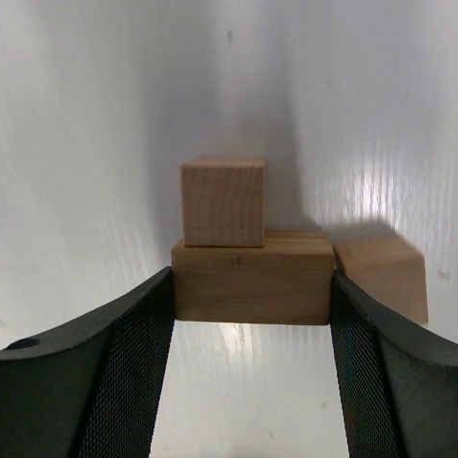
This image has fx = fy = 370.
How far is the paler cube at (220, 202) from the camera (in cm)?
13.4
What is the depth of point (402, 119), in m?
0.15
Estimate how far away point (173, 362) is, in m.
0.18
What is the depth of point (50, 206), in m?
0.16
